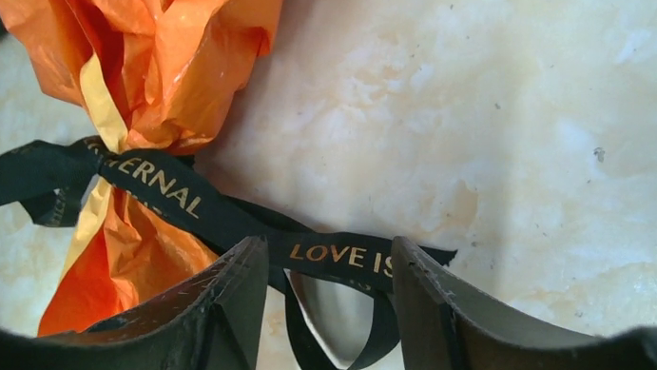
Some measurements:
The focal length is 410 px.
how much to nudge the hand left or right for the black ribbon located at 39,176
Answer in centimetres. A rough figure will do. Answer in JSON. Positive means right.
=> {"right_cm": -15}
how far do I still have to push forward to be even with the black ribbon located at 39,176
Answer in centimetres. A rough figure will do. Answer in JSON.
=> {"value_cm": 6}
